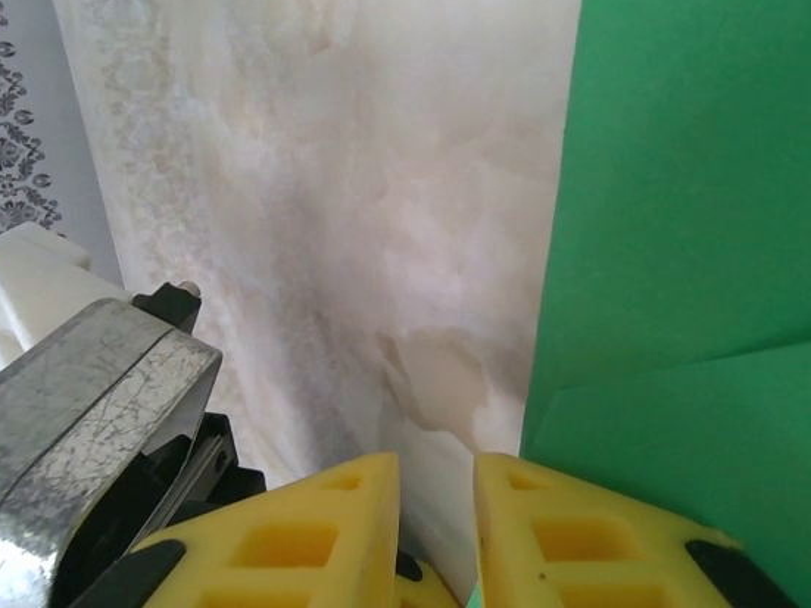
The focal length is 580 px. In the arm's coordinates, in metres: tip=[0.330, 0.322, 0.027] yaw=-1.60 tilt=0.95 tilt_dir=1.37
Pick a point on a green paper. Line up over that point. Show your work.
Green paper: pixel (773, 446)
Spot straight below the gripper: (511, 443)
Error right in the picture ≈ 0.043 m
Error up in the picture ≈ 0.026 m
Picture right, in the arm's axes = (cos(yaw), sin(yaw)) = (cos(-1.60), sin(-1.60)) = (-0.029, -1.000)
Picture up, in the arm's axes = (-sin(yaw), cos(yaw)) = (1.000, -0.029)
Move = error right × picture right + error up × picture up = 0.043 × (-0.029, -1.000) + 0.026 × (1.000, -0.029) = (0.025, -0.044) m
New position = tip + move = (0.330, 0.322) + (0.025, -0.044) = (0.355, 0.278) m
Distance to move = √(0.025² + (-0.044)²) = 0.051 m
Lined up to begin with (within 0.02 m)? 0.051 ≥ 0.02, so no
